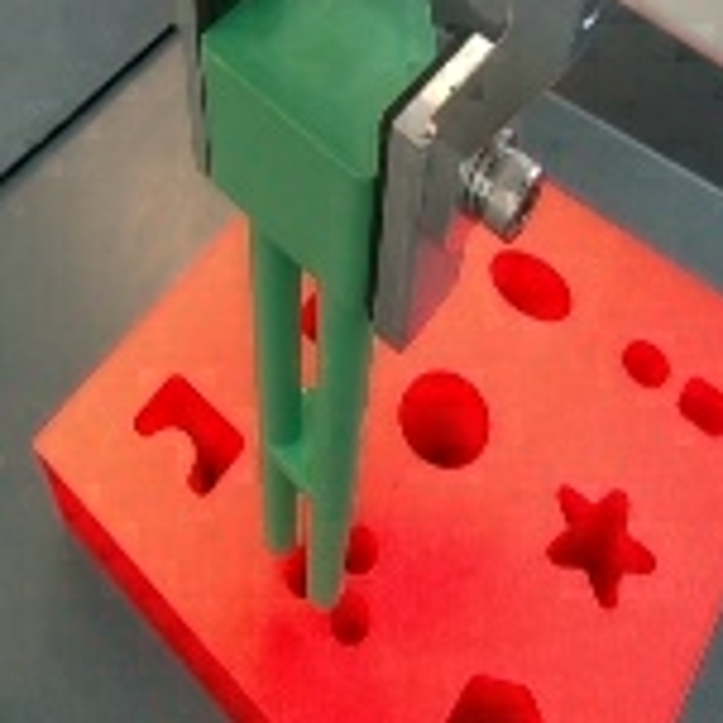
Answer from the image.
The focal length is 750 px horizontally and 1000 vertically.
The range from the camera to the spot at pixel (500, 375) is 12.3 inches.
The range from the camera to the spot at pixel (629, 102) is 17.9 inches.
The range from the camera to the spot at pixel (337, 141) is 4.6 inches.
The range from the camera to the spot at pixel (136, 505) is 10.8 inches.
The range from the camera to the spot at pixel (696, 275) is 16.3 inches.
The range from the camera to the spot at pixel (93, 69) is 17.9 inches.
